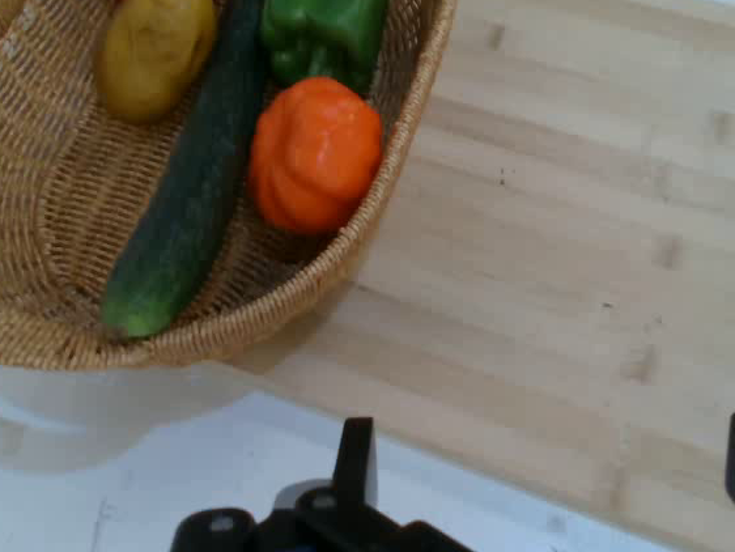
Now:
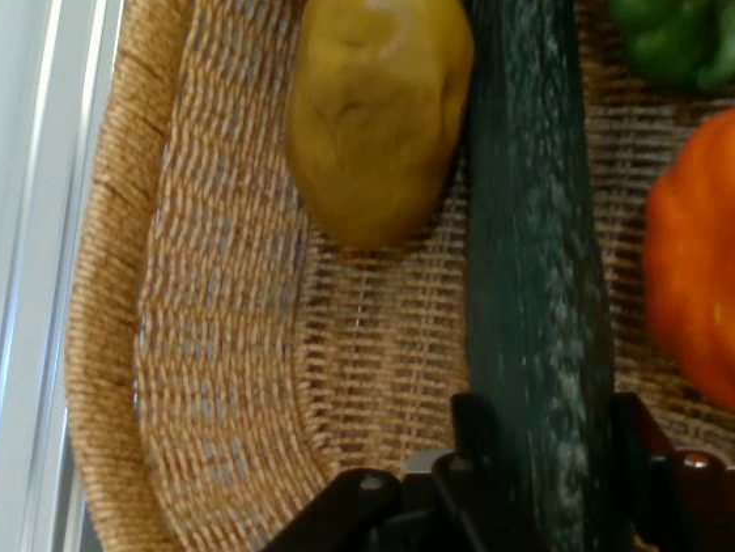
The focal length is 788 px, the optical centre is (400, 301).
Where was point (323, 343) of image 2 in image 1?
[64, 180]
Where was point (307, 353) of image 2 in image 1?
[52, 184]
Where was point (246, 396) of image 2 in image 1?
[2, 197]
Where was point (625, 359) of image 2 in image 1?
[239, 215]
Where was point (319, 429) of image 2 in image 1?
[45, 226]
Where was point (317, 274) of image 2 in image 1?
[75, 140]
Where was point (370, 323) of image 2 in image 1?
[98, 175]
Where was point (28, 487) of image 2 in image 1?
out of view
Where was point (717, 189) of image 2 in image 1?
[279, 105]
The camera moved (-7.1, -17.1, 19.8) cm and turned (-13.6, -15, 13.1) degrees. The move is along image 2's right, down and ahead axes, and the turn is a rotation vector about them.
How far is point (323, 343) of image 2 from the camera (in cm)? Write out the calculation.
Same point in image 1: (64, 180)
Lens distortion: small
With the camera's turn undone = (64, 180) rotated by (13.6, 15, -13.1) degrees = (237, 53)
Disparity in y = 53 - 343 = -290 px
Pixels from centre = 53 - 301 = -248 px
Depth = (focal length * move down - pixels from centre * move ahead) / disparity = (788 * (-17.1) - (-248) * 19.8) / (-290) = (-13474.8 - (-4910.4)) / (-290) = -8564.4 / (-290) = 29.5 cm
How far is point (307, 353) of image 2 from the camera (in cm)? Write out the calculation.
Same point in image 1: (52, 184)
Lens distortion: small
With the camera's turn undone = (52, 184) rotated by (13.6, 15, -13.1) degrees = (228, 60)
Disparity in y = 60 - 353 = -293 px
Pixels from centre = 60 - 301 = -241 px
Depth = (focal length * move down - pixels from centre * move ahead) / disparity = (788 * (-17.1) - (-241) * 19.8) / (-293) = (-13474.8 - (-4771.8)) / (-293) = -8703 / (-293) = 29.7 cm
